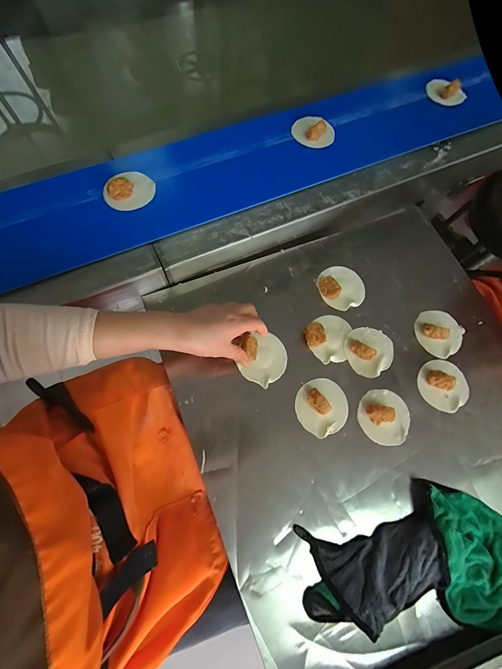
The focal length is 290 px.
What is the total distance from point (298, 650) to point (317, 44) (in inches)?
88.38

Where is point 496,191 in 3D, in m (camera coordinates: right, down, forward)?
(0.698, -0.406, 0.825)

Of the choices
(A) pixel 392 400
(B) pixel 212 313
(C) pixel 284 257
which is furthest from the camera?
(C) pixel 284 257

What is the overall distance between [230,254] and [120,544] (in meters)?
0.446

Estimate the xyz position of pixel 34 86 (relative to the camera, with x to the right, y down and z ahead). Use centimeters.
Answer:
(-108.2, -123.8, 144.8)

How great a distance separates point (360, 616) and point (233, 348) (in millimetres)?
382

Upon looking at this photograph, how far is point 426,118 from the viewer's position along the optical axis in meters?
0.649

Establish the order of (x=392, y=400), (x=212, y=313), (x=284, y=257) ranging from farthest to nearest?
(x=284, y=257), (x=392, y=400), (x=212, y=313)

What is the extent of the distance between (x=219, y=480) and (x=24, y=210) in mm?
548

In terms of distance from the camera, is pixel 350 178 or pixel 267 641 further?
pixel 350 178

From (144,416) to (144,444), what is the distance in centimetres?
4.5

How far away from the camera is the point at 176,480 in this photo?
0.479 m

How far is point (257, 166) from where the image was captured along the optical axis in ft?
1.981

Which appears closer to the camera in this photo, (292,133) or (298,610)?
(298,610)

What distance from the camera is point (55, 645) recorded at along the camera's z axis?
20.5cm

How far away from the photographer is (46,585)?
21.2 centimetres

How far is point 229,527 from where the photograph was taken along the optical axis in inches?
16.13

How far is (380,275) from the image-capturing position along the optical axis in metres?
0.557

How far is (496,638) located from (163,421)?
0.542 meters

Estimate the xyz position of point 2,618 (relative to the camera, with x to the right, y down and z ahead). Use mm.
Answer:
(-156, 178, 182)

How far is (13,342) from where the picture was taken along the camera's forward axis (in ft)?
1.049

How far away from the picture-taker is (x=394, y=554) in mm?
398

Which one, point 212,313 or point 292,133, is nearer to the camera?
point 212,313
